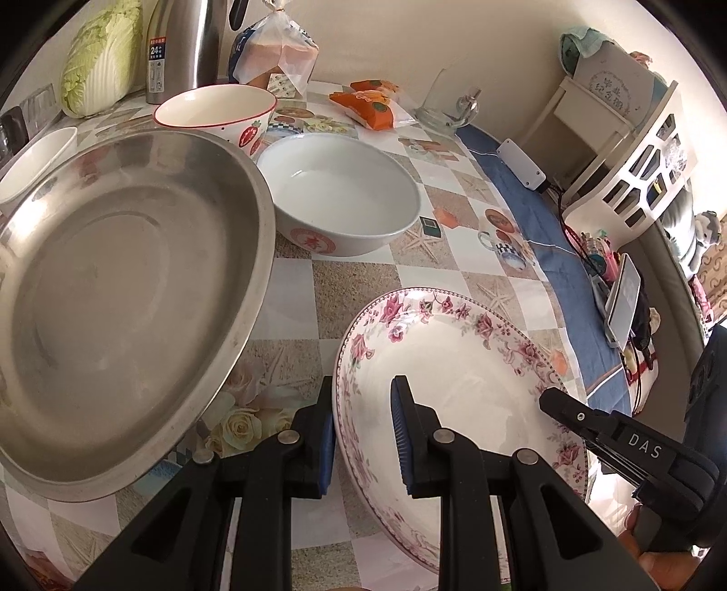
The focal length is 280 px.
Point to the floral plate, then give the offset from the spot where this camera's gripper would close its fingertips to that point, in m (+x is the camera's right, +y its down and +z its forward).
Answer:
(459, 378), offset (0.066, 0.009, 0.047)

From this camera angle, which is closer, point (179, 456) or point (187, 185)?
point (179, 456)

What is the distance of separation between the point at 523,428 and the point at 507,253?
206mm

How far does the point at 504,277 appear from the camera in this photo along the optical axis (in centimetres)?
26.5

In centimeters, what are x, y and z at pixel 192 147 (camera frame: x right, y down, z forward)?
(-11.6, -11.2, 13.9)

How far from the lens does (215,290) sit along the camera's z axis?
13.0 centimetres

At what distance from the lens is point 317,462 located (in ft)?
0.236

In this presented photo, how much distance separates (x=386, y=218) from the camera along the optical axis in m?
0.198

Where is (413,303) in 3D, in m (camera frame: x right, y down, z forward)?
(0.031, -0.006, 0.171)

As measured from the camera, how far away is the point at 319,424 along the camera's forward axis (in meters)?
0.088

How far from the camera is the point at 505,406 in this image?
0.175 m

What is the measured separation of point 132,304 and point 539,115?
821 millimetres

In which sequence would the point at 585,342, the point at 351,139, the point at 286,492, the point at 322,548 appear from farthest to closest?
1. the point at 585,342
2. the point at 351,139
3. the point at 322,548
4. the point at 286,492

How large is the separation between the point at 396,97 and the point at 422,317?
1.378 ft

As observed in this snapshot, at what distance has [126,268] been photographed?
0.118 m

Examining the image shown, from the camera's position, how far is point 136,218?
132 mm

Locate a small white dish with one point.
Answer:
(37, 159)

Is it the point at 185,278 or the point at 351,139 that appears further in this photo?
the point at 351,139

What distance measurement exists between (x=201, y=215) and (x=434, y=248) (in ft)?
0.644
